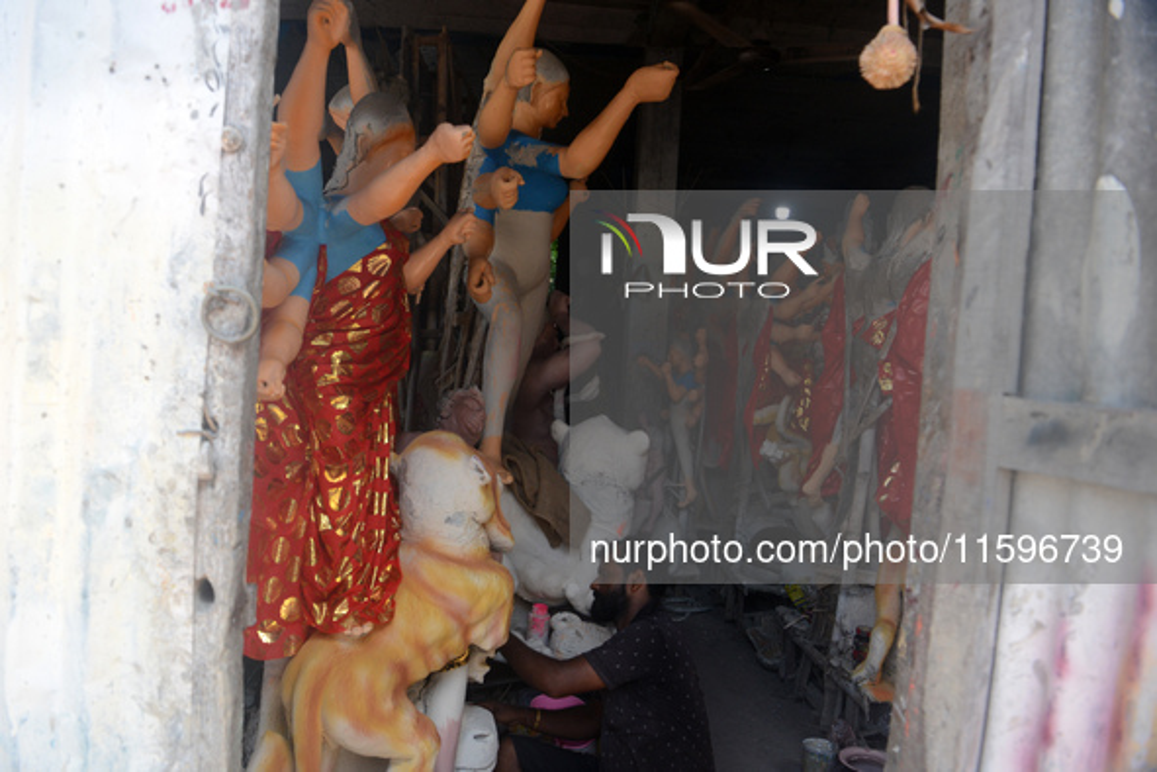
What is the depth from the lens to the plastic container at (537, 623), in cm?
366.0
